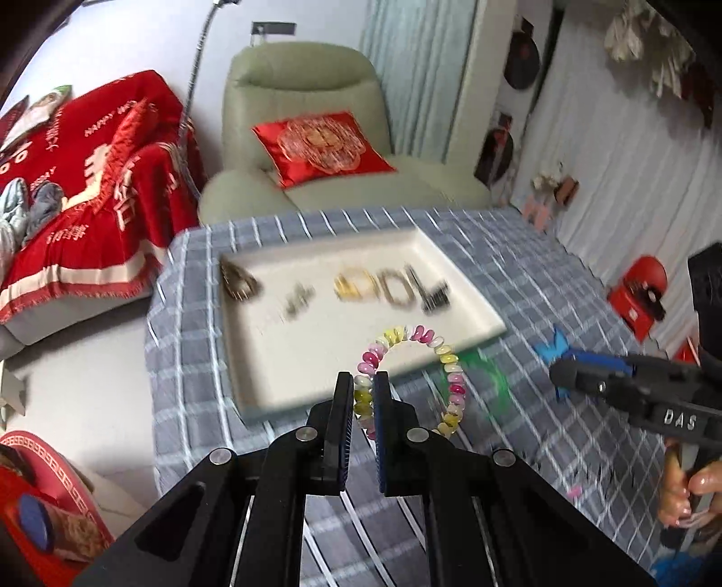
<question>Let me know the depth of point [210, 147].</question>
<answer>45.5 inches</answer>
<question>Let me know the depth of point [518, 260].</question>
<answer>18.1 inches</answer>
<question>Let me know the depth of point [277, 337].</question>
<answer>10.7 inches</answer>
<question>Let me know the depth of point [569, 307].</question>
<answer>15.2 inches</answer>
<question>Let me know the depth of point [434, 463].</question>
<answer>2.6 inches</answer>
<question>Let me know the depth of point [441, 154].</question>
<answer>45.7 inches</answer>
